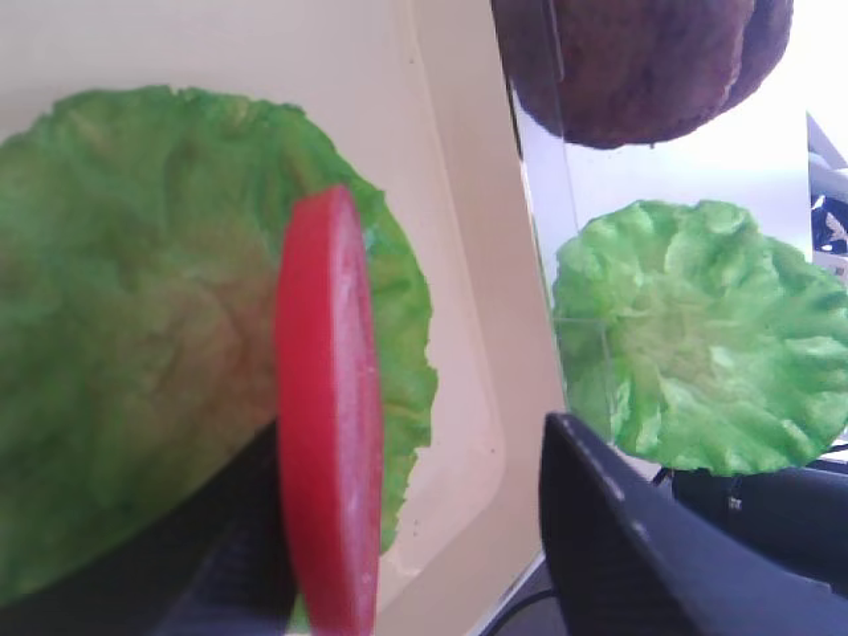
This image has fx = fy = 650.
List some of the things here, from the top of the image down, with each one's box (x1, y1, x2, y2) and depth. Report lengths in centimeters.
1. dark brown toy patty: [493, 0, 792, 148]; 20.6 cm
2. green lettuce leaf: [0, 86, 437, 603]; 12.4 cm
3. green lettuce leaf: [554, 201, 848, 474]; 25.1 cm

